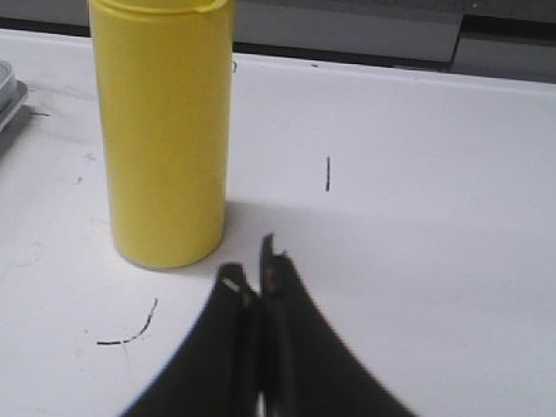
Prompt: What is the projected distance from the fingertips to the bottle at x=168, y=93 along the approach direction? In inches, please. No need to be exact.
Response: 6in.

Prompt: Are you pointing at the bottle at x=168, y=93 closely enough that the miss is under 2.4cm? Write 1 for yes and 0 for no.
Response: 0

